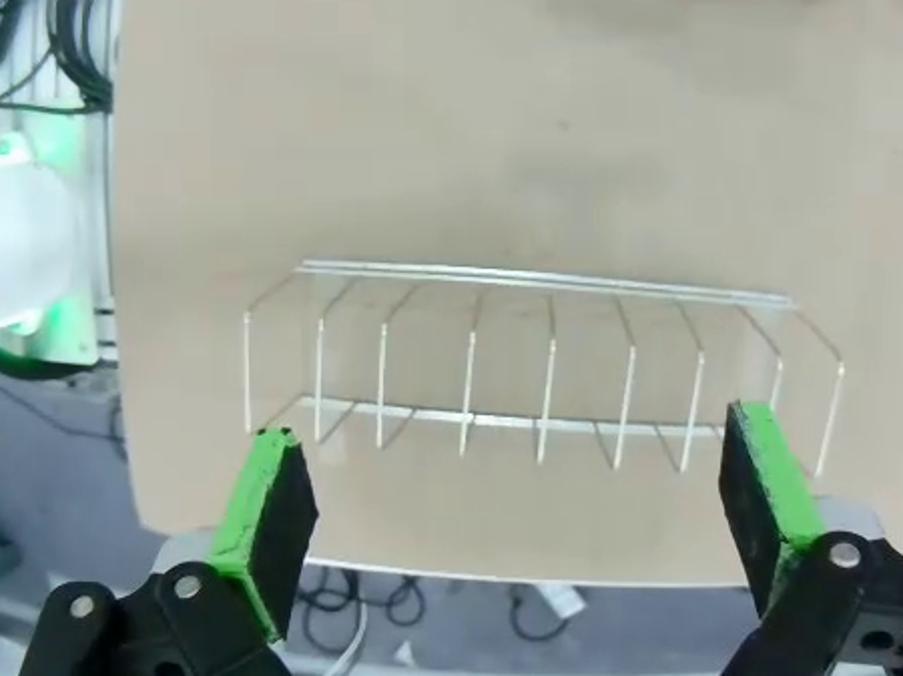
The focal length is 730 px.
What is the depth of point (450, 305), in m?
0.431
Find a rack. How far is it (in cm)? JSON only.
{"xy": [542, 358], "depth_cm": 43.3}
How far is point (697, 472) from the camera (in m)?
0.442
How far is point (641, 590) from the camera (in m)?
1.564
